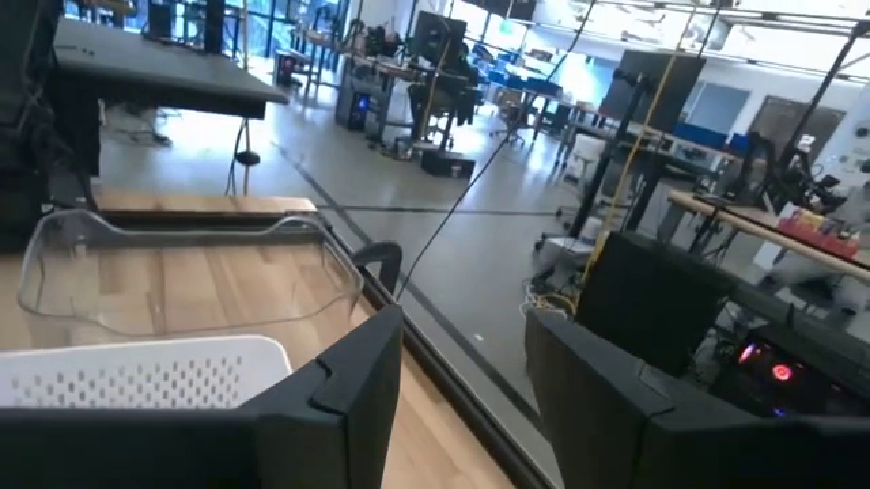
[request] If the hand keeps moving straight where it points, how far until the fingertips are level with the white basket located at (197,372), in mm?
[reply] 185 mm.
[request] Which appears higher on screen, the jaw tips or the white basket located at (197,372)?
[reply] The jaw tips.
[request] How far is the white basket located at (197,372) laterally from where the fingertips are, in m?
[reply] 0.191 m to the left.
